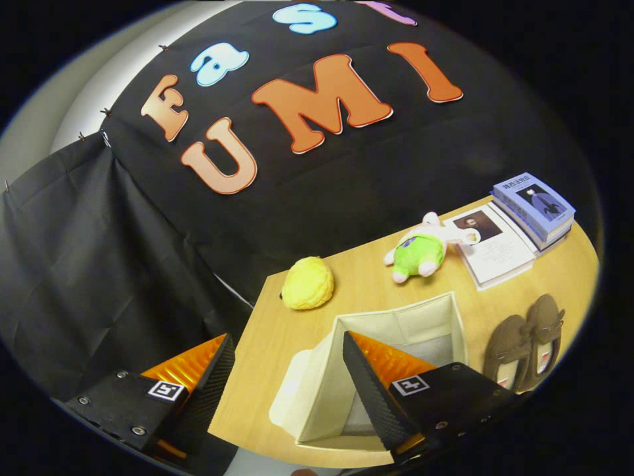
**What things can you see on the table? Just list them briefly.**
Yellow fuzzy object, plush toy, books, open box, brown shoes

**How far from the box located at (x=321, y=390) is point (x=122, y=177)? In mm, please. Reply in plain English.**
Taking depth into account, point (x=122, y=177) and the box located at (x=321, y=390) are 1240 millimeters apart.

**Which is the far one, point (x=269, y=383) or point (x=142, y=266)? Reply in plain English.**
Out of point (x=269, y=383) and point (x=142, y=266), the one further from the camera is point (x=142, y=266).

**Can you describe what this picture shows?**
A two-fingered gripper with orange parts is held over a wooden table with an open pale box, a plush toy, a yellow fuzzy object, books and brown shoes, in front of a black backdrop with colorful letters.

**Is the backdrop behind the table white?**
No, the backdrop is black.

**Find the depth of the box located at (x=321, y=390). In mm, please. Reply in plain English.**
From the viewpoint of this photo, the box located at (x=321, y=390) is 206 millimeters away.

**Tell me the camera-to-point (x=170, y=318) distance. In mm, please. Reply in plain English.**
The camera sees point (x=170, y=318) at a depth of 753 millimeters.

